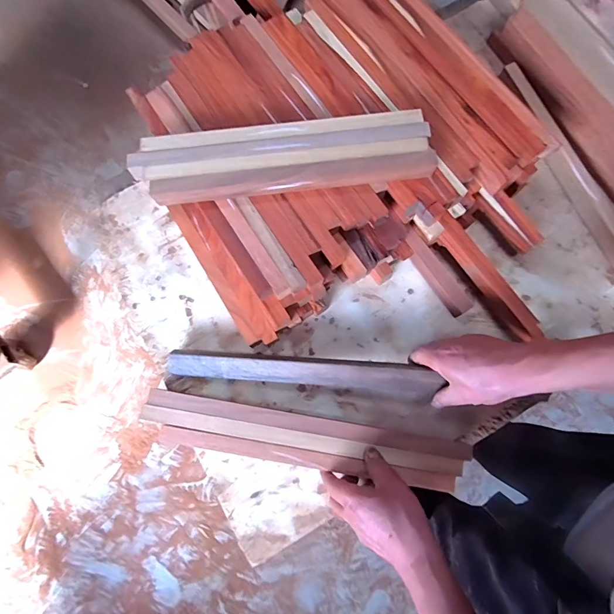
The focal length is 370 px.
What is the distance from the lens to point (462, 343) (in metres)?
0.43

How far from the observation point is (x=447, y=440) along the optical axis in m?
0.49

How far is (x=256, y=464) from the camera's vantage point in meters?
0.50

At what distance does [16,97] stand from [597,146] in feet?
6.19

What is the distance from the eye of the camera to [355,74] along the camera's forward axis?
530 millimetres

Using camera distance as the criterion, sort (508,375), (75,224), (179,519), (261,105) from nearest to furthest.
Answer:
(508,375)
(261,105)
(179,519)
(75,224)

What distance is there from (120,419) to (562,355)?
4.153 ft

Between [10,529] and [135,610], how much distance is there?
18.07 inches

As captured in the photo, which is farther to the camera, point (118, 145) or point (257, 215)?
point (118, 145)

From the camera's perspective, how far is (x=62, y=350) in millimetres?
1283

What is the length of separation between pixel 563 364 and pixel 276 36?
1.852 ft

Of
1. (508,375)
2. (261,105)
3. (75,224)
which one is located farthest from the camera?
(75,224)

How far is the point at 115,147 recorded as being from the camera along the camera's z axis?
58.06 inches

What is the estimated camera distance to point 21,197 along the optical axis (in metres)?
1.40

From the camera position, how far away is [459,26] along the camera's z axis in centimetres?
65.1

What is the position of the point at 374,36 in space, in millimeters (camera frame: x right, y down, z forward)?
(98, -391, 541)

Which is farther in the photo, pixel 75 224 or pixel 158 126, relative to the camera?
pixel 75 224

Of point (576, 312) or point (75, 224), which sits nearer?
point (576, 312)

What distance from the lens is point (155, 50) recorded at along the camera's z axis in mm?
1503

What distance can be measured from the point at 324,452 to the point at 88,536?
110.9 centimetres

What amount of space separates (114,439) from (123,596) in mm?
450

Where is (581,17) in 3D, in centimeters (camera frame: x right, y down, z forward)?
(36.3, -38.3, 49.6)

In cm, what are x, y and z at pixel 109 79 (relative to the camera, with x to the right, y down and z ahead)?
(-77.7, -89.5, 147.8)
